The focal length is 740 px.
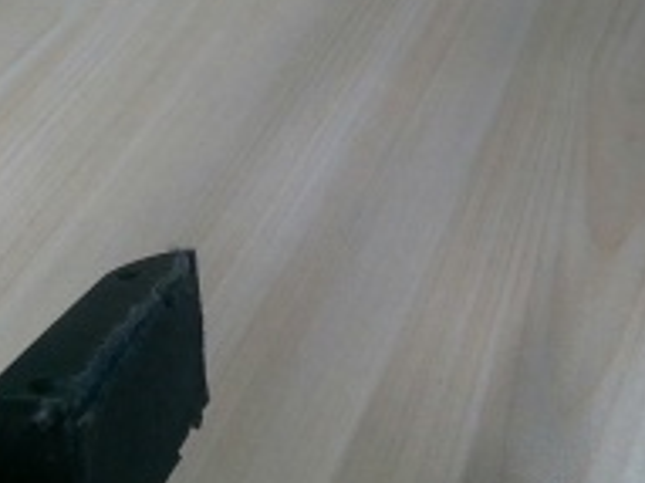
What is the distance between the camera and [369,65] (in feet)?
0.67

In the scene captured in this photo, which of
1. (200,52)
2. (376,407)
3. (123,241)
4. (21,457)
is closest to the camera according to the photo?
(21,457)

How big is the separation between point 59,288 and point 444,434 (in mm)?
89

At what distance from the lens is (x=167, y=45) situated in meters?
0.21

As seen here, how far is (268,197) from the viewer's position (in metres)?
0.18

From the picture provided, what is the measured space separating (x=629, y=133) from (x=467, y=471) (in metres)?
0.10

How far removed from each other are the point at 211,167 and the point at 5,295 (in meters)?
0.05

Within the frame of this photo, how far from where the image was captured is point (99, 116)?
0.20 meters

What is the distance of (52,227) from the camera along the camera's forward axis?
0.577ft

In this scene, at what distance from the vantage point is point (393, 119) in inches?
7.58

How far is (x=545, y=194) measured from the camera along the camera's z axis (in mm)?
178

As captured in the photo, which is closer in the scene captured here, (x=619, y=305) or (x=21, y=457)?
(x=21, y=457)

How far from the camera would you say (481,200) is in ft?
0.58

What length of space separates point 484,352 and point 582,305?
2.6 centimetres

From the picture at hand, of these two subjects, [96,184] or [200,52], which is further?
[200,52]

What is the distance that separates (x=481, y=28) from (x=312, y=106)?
0.06m

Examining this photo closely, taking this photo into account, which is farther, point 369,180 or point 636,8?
point 636,8

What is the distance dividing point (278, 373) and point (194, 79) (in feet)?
0.29

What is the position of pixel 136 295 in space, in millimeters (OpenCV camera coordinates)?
(-21, 6, 87)

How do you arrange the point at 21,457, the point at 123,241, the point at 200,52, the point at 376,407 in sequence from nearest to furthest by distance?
the point at 21,457 < the point at 376,407 < the point at 123,241 < the point at 200,52

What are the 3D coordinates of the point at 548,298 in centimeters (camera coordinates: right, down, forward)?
(5.2, 1.3, 16.2)

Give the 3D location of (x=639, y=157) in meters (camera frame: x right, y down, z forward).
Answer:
(0.083, -0.022, 0.184)

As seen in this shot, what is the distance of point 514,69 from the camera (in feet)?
0.66
